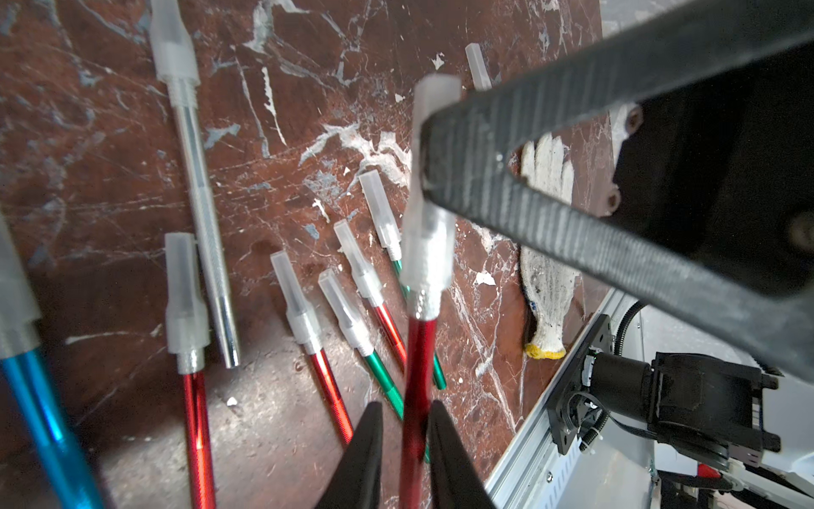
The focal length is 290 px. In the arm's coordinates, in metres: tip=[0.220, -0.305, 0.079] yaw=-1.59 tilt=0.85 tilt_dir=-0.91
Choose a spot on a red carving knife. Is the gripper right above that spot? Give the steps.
Red carving knife: at (415, 374)
Where the gripper would land: (325, 366)
Gap right in the image ≈ -0.012 m (as if seen from straight overhead; perspective puts the point's pixel right of the landing spot)
Gap up in the image ≈ 0.021 m (as if seen from straight overhead; perspective puts the point's pixel below the landing spot)
Image right, in the arm's axes = (cos(yaw), sin(yaw)) = (cos(-1.59), sin(-1.59)) = (-0.019, -1.000)
Image up, in the arm's axes = (-sin(yaw), cos(yaw)) = (1.000, -0.019)
Move = gap right · image right + gap up · image up = -0.012 · (-0.019, -1.000) + 0.021 · (1.000, -0.019) = (0.021, 0.012) m
Goal = tip + move = (0.220, -0.305) + (0.021, 0.012) = (0.241, -0.293) m
Length of the move = √(0.021² + 0.012²) = 0.024 m
Lined up (within 0.02 m)? 0.024 ≥ 0.02, so no
